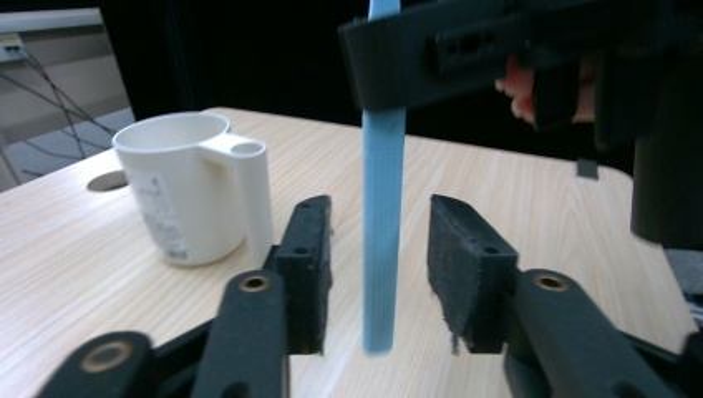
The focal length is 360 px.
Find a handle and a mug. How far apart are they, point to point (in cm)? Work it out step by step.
Handle: pixel (231, 150), depth ≈ 21.4 cm
Mug: pixel (196, 169), depth ≈ 22.6 cm
Offset across the image ≈ 2.8 cm
Depth offset = 22.6 − 21.4 = 1.2 cm
Straight-line distance = √(offset across the image² + depth offset²) = √(2.8² + 1.2²) = 3.0 cm
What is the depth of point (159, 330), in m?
0.22
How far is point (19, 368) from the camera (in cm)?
20.0
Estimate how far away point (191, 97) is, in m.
1.22
